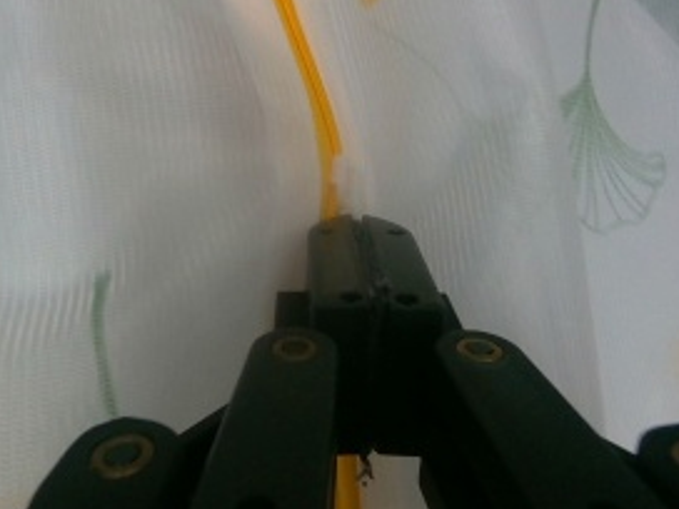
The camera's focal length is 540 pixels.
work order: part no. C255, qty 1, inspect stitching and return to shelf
Query: The spot at x=450, y=128 or the spot at x=597, y=213, farther from camera?
Result: spot at x=597, y=213
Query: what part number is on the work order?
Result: the part number is C255.
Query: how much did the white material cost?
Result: can't tell from the photo
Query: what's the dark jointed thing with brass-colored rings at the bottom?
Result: a gripper
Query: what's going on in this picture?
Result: a dark gripper is closed over a thin yellow-orange strip that runs along some white, finely textured fabric with faint green plant designs.
Query: Give the depth of the spot at x=36, y=432 relative to the camera. (in centimeters)
Result: 10.9
